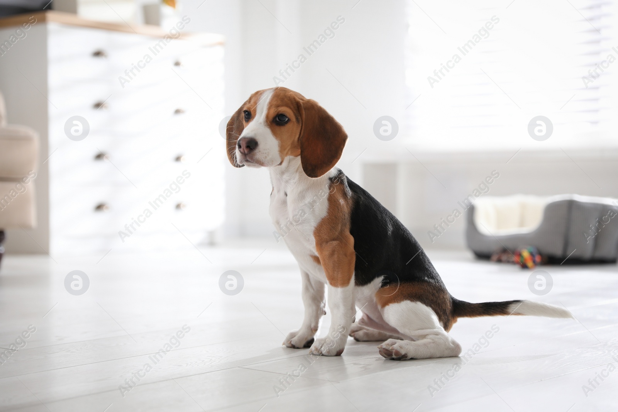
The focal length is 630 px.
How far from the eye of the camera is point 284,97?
170 cm

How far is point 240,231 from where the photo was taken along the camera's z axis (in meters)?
7.06

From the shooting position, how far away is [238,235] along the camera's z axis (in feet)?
23.1

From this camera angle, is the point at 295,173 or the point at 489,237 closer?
the point at 295,173

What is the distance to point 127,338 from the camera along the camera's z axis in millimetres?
2072

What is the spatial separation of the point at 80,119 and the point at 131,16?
123cm

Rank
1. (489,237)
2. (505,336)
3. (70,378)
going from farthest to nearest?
(489,237), (505,336), (70,378)

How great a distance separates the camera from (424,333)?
1709mm

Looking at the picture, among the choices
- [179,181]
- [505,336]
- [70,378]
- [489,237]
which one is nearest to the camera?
[70,378]

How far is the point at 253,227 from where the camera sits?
22.9 ft

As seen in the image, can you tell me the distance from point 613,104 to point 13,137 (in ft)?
15.1

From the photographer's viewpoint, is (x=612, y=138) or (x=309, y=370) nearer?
(x=309, y=370)

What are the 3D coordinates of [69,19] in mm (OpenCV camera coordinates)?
(-1891, -1471, 4949)

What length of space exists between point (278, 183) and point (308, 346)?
0.51 m

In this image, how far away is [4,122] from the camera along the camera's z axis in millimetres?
4141

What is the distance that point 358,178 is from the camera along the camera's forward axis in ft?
20.1

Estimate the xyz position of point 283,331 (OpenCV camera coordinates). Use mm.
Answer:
(-89, 437, 2172)

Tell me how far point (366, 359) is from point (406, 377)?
219 millimetres

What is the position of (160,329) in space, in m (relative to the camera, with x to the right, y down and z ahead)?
(-0.52, 0.44, 2.22)

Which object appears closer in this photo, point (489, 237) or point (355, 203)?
point (355, 203)

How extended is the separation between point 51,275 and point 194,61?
276cm

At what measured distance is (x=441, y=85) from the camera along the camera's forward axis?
6090mm

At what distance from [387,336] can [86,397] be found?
1.00 m
